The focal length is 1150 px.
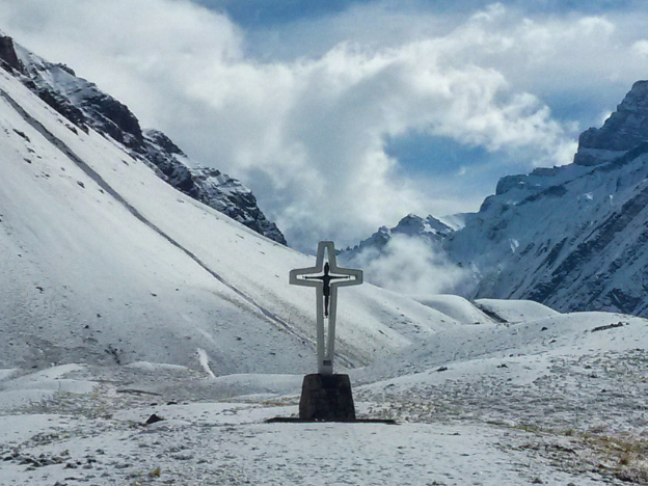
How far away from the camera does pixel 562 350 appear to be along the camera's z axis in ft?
196

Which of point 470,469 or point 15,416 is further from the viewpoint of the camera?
point 15,416

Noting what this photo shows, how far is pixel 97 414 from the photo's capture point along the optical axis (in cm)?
4622

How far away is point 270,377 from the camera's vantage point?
71284 mm

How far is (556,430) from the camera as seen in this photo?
40369 millimetres

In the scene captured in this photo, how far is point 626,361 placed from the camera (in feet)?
186

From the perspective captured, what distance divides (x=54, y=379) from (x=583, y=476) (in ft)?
151

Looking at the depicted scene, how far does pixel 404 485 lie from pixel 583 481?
4.38 m

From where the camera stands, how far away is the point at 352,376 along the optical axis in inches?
2599

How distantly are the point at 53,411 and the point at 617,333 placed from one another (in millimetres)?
31691

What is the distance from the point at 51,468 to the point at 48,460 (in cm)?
102

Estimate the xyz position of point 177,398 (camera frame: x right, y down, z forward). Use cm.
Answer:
(-828, 874, 6491)

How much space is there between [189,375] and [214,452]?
48000 millimetres

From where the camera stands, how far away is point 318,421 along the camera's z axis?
118 ft

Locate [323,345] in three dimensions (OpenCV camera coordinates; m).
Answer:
(-0.02, 3.54, 39.87)

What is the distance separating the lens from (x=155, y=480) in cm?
2779

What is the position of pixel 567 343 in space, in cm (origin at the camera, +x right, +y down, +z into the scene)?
(1331, 548, 6295)

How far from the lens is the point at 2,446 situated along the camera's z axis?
1403 inches

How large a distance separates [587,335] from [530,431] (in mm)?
31759
